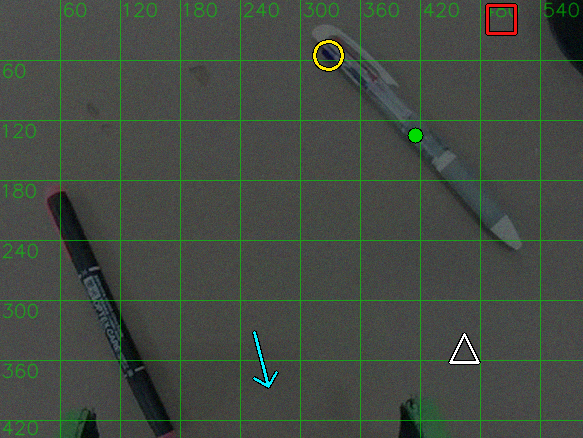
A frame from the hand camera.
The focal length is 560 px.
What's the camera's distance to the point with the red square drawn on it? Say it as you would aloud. Two hundred sixty-nine millimetres
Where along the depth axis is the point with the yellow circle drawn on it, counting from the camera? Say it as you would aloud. Two hundred sixty-four millimetres
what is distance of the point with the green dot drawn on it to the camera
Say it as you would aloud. Two hundred fifty-one millimetres
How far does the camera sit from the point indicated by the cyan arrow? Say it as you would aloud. Two hundred thirty-eight millimetres
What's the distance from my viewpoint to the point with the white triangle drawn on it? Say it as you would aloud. Two hundred thirty-eight millimetres
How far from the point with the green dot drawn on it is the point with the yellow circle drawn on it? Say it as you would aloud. Fifty-eight millimetres
